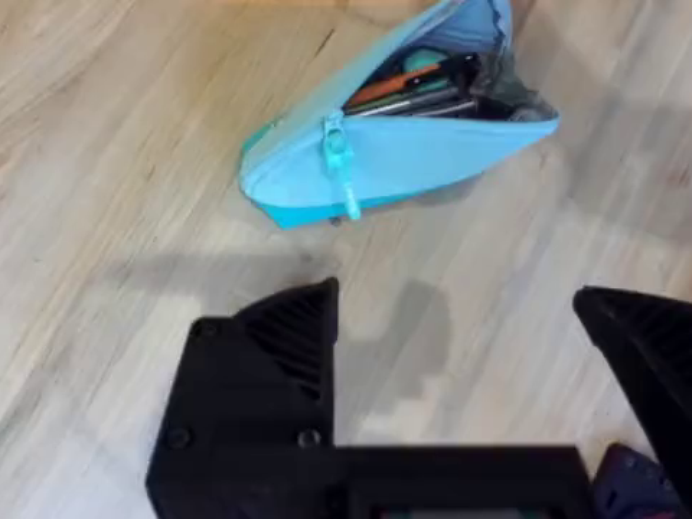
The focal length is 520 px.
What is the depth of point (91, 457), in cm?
36.9
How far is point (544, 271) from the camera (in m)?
0.45
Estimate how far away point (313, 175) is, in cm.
36.1
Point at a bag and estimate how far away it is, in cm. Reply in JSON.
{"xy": [332, 165], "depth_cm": 34.6}
